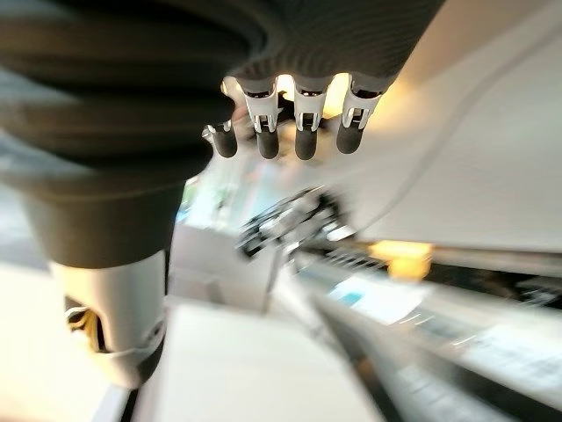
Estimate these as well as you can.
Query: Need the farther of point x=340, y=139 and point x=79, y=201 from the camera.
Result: point x=340, y=139
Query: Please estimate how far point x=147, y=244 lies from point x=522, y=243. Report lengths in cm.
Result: 34.4
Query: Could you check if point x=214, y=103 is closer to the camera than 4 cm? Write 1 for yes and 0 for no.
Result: 0
